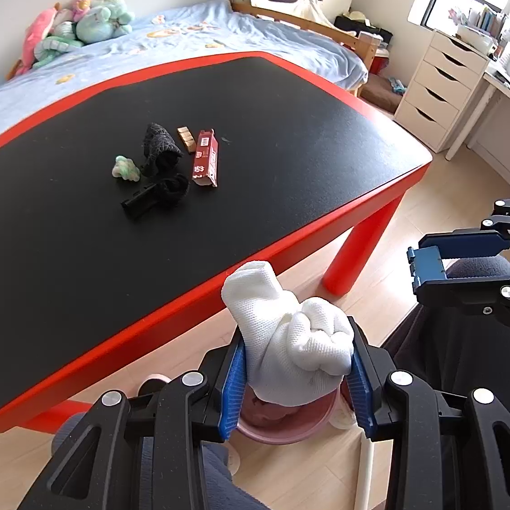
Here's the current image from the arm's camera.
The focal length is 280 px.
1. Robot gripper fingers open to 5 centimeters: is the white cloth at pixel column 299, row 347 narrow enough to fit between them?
Yes
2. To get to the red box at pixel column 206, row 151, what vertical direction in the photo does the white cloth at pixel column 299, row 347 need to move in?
Up
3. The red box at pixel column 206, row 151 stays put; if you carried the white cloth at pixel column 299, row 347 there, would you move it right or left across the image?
Left
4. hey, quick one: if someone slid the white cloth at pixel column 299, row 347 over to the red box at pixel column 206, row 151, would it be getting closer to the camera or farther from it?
Farther
